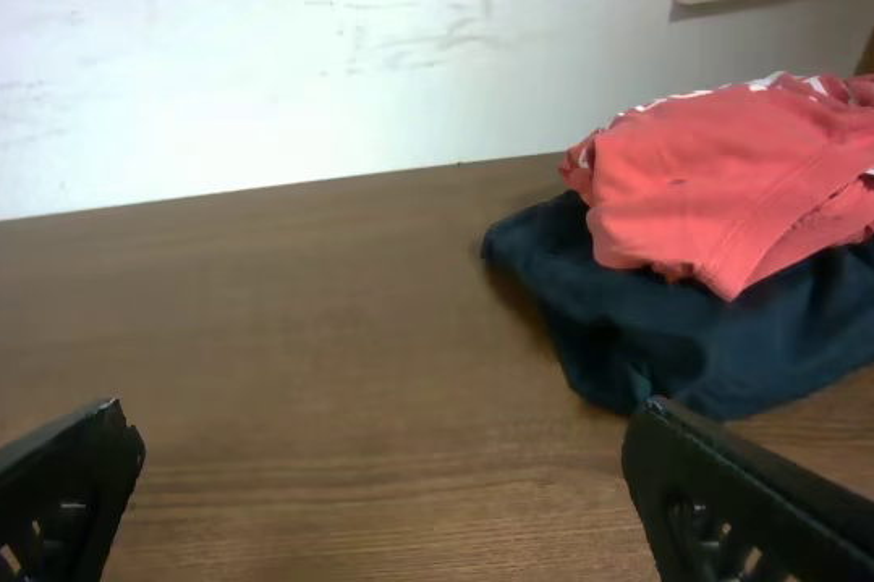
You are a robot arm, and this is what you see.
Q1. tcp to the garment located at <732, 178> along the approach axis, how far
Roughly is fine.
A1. About 21 cm along the axis.

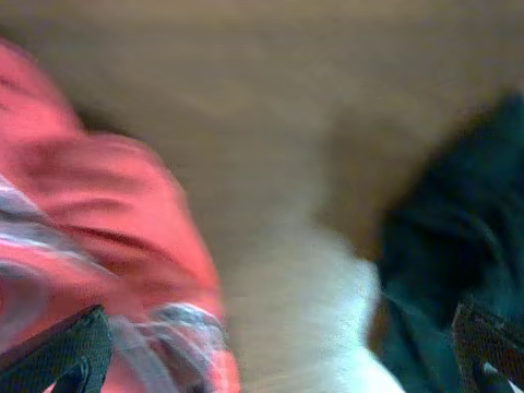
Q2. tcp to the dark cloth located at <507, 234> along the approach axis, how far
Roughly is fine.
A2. About 13 cm along the axis.

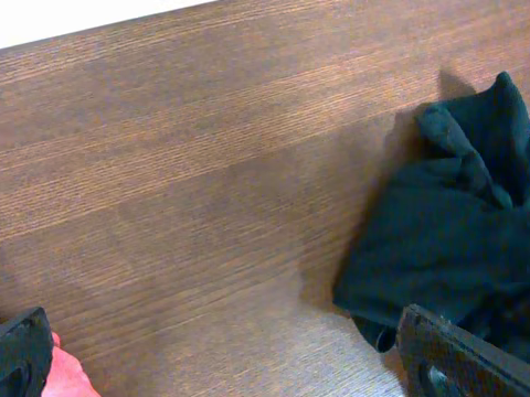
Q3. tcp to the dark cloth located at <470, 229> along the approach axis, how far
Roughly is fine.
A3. About 17 cm along the axis.

